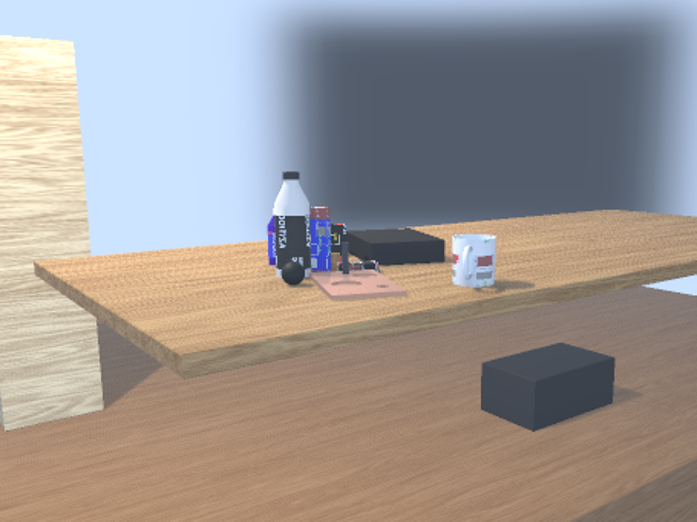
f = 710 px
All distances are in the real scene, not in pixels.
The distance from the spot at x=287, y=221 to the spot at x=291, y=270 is 107 mm.
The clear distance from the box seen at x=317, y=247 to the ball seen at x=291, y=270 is 87 mm.
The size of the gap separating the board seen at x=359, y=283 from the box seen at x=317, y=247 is 14 mm.
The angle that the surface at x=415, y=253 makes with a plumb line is 0°.
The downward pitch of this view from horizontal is 9°.
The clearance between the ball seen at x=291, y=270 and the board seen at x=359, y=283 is 19 mm.
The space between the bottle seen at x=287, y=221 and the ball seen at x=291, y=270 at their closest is 39 mm.
